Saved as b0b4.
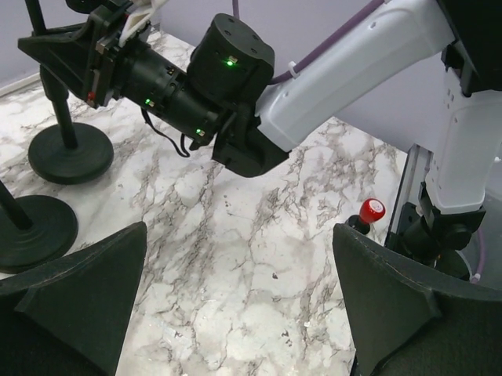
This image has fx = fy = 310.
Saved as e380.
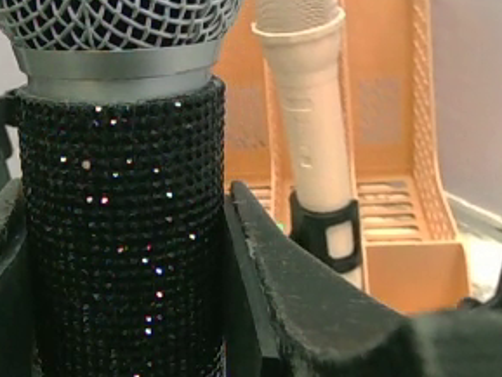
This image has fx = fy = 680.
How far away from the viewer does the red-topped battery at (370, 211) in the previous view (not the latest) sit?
470 millimetres
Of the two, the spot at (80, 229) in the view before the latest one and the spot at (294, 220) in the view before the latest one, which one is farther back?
the spot at (294, 220) in the view before the latest one
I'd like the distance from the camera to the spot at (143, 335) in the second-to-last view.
359 millimetres
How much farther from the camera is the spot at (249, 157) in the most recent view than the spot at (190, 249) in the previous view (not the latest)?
421 millimetres
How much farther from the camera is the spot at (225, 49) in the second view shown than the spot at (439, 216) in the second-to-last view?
371 millimetres
